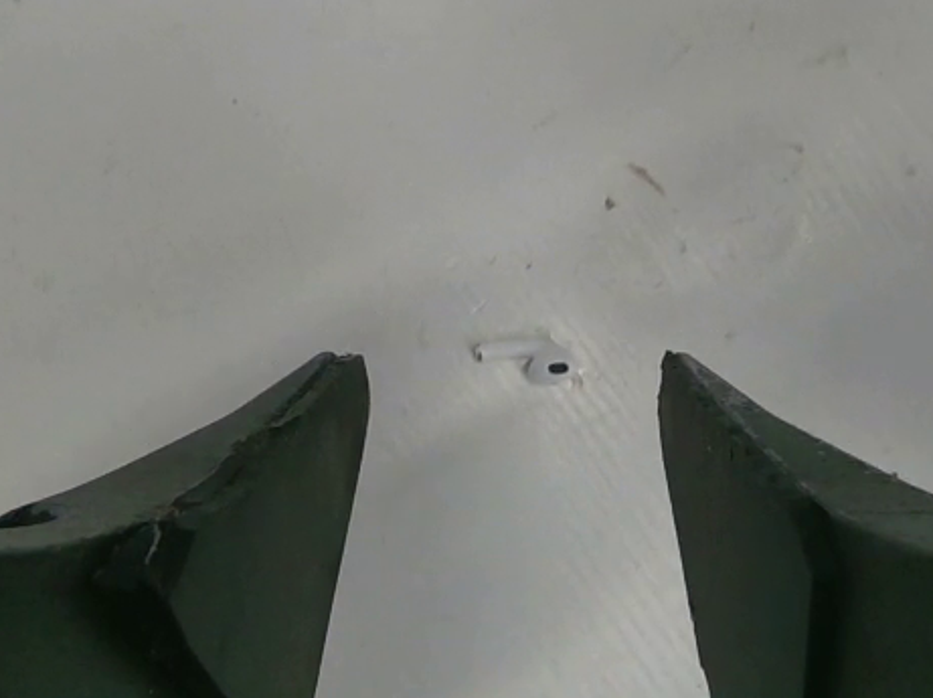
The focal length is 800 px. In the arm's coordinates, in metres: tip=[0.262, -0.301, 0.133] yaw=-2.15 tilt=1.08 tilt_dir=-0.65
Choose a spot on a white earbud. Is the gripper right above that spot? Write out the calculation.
White earbud: pixel (549, 367)
Where the gripper would land: (466, 398)
Error right in the image: about 0.027 m
Error up in the image: about 0.010 m
Image right, in the arm's axes = (cos(yaw), sin(yaw)) = (cos(-2.15), sin(-2.15)) = (-0.547, -0.837)
Image up, in the arm's axes = (-sin(yaw), cos(yaw)) = (0.837, -0.547)
Move = error right * image right + error up * image up = 0.027 * (-0.547, -0.837) + 0.010 * (0.837, -0.547) = (-0.006, -0.028) m
New position = tip + move = (0.262, -0.301) + (-0.006, -0.028) = (0.256, -0.329) m
Distance to move = sqrt((-0.006)^2 + (-0.028)^2) = 0.029 m
Lined up (within 0.02 m)? 0.029 >= 0.02, so no
